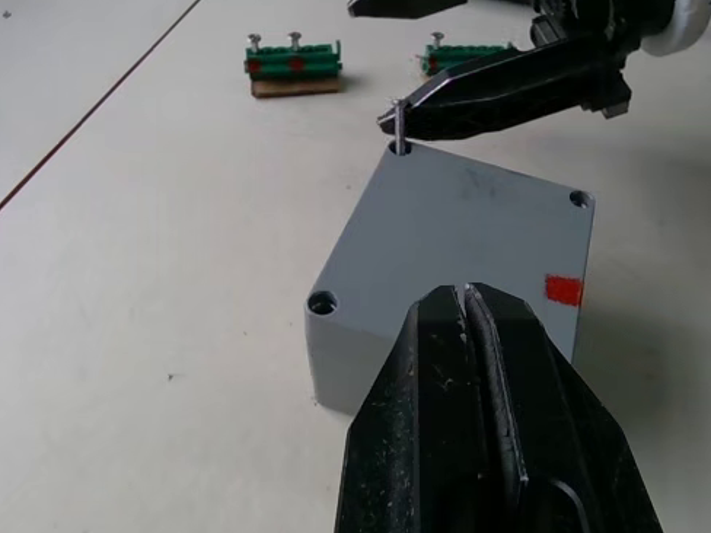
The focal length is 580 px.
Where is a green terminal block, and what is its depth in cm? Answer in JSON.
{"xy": [299, 69], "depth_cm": 29.1}
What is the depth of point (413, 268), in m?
0.158
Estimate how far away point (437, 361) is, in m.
0.072
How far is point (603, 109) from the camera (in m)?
0.202
